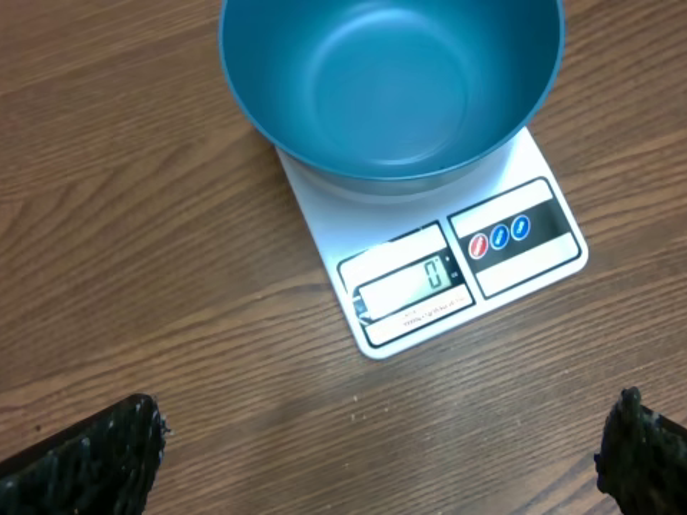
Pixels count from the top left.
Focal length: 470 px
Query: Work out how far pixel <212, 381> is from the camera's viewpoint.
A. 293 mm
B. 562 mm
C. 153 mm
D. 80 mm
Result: A
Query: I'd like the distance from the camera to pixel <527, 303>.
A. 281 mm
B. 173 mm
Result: A
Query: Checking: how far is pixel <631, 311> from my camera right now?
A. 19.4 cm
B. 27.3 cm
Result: B
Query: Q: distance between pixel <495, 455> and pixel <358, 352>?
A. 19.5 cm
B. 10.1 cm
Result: B
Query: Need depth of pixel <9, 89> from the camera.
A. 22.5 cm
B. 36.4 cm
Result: B
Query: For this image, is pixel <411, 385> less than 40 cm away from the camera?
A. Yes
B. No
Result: A
